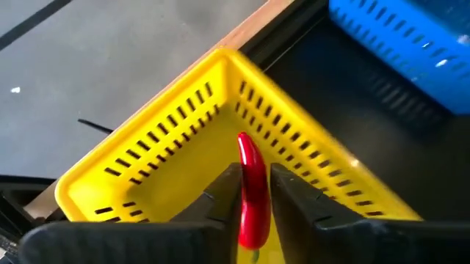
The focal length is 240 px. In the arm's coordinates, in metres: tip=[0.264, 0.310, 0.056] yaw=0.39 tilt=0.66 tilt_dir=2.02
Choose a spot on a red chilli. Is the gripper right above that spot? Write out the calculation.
Red chilli: at (252, 186)
Going straight down, the gripper lands at: (258, 175)
Error right in the image ≈ -0.002 m
Error up in the image ≈ -0.006 m
Image right, in the arm's axes = (cos(yaw), sin(yaw)) = (cos(0.39), sin(0.39)) = (0.925, 0.380)
Image up, in the arm's axes = (-sin(yaw), cos(yaw)) = (-0.380, 0.925)
Move = error right · image right + error up · image up = -0.002 · (0.925, 0.380) + (-0.006) · (-0.380, 0.925) = (0.000, -0.006) m
Goal = tip + move = (0.264, 0.310) + (0.000, -0.006) = (0.264, 0.304) m
Length of the move = √(0.000² + (-0.006)²) = 0.006 m
Lined up (within 0.02 m)? 0.006 < 0.02, so yes
